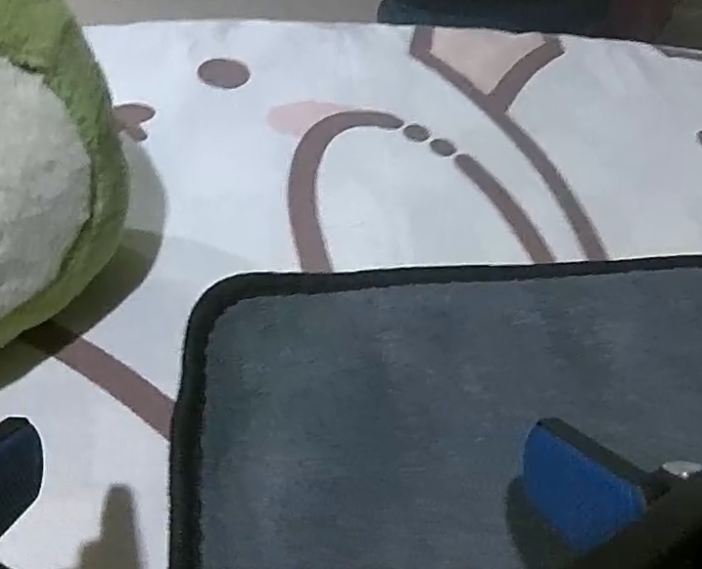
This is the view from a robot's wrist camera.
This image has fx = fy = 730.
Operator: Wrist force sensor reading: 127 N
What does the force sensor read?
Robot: 127 N
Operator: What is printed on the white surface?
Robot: It has thick brownish curved lines, with some spots and a pale pink patch.
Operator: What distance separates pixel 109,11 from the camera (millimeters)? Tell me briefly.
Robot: That's 1652 millimetres.
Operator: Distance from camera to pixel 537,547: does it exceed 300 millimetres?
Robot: no
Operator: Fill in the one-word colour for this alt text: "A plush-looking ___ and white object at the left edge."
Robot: Green
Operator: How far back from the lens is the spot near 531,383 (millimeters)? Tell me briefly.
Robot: Approximately 227 millimetres.
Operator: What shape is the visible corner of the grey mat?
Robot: The corner of the mat is rounded.
